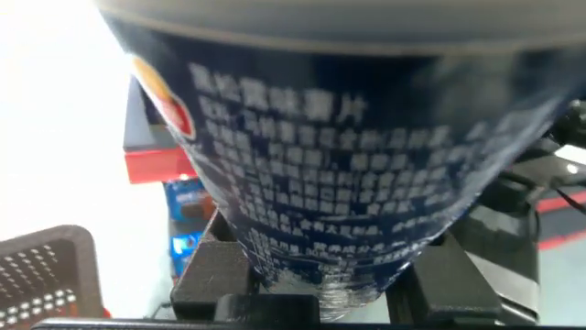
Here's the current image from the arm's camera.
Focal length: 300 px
From the camera, how far is the point at (49, 302)?
Roughly 35 centimetres
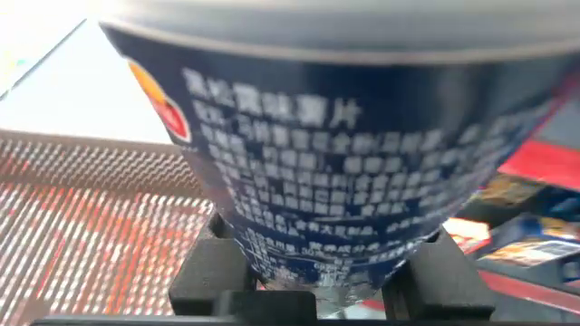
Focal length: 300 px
From the camera, how far is the point at (463, 224)?
Roughly 62 centimetres
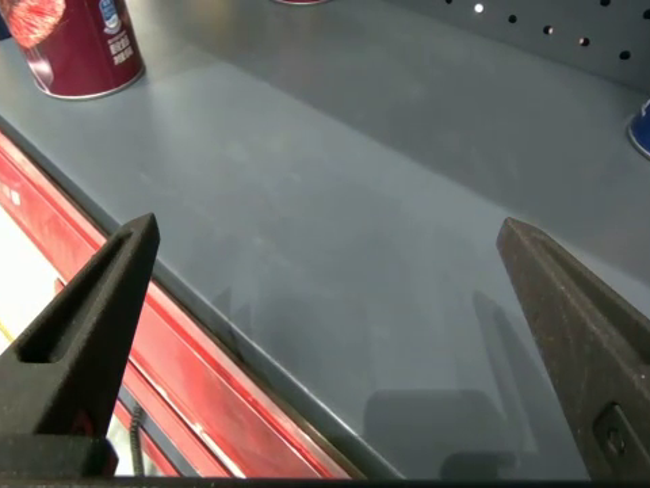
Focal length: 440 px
From the camera, how far is the point at (360, 259)?
Roughly 21 centimetres
